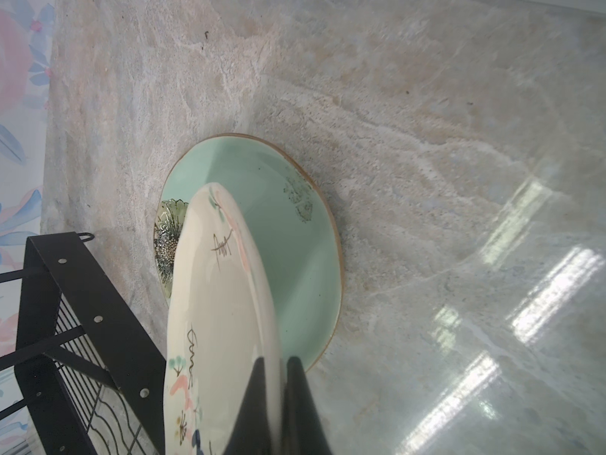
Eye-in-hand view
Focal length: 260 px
sensor-to-spot at pixel (183, 325) distance: 7.5 in
the spot at pixel (261, 434) camera depth: 2.4 in
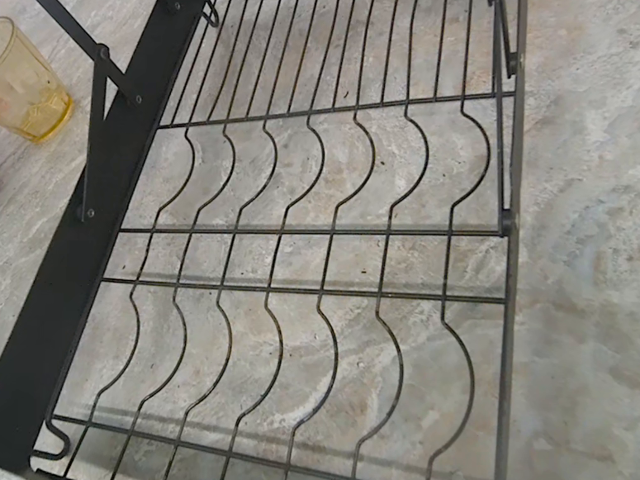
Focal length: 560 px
sensor-to-spot at pixel (586, 475) distance: 10.5 in
the spot at pixel (219, 149) camera depth: 16.9 in
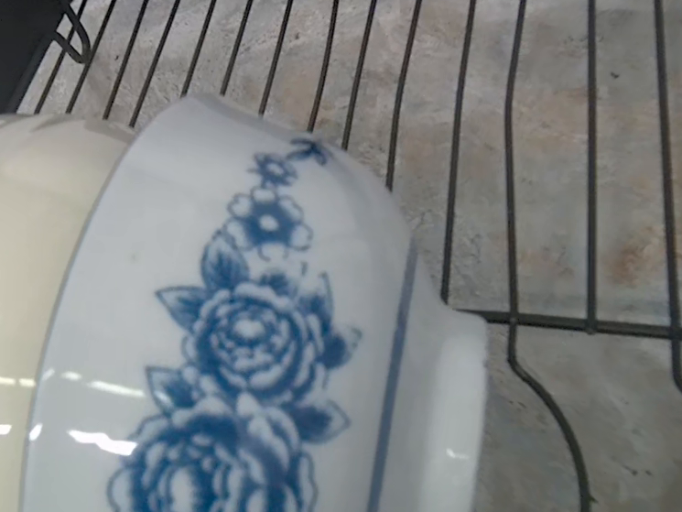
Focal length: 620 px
sensor-to-spot at pixel (370, 511) distance: 3.4 in
the spot at pixel (108, 146) camera depth: 4.4 in
